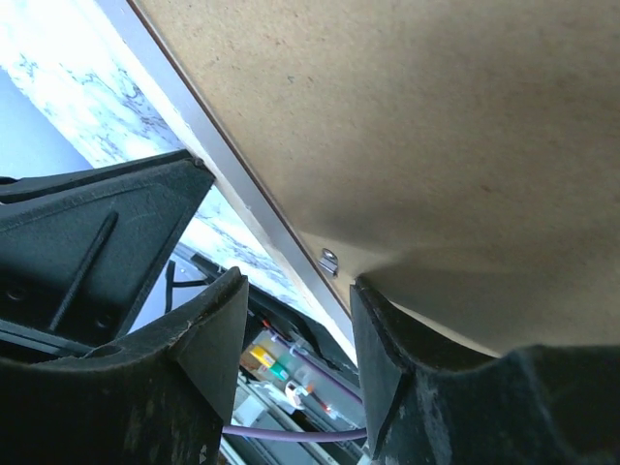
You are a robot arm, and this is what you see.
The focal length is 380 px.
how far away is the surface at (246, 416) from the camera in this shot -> around 231.3 centimetres
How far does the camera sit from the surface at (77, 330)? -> around 14.2 centimetres
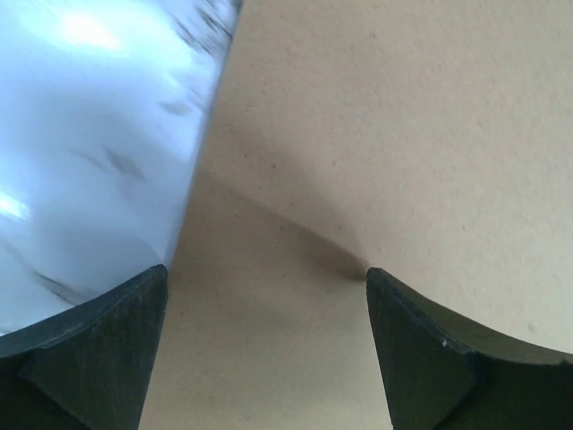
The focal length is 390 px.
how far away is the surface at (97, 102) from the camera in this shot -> around 12.5 centimetres
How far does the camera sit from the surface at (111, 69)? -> around 12.4 centimetres
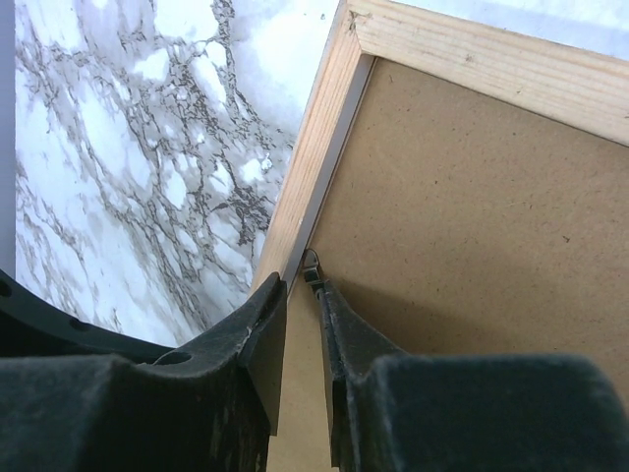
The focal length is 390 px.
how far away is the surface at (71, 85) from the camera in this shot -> around 30.1 centimetres
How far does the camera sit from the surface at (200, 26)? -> around 19.3 centimetres
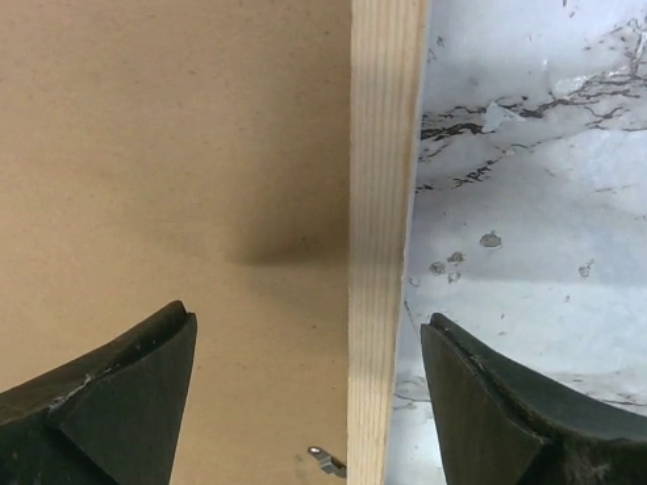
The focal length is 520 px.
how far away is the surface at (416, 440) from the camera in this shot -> around 21.4 centimetres
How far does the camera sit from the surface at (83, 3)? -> around 13.2 centimetres
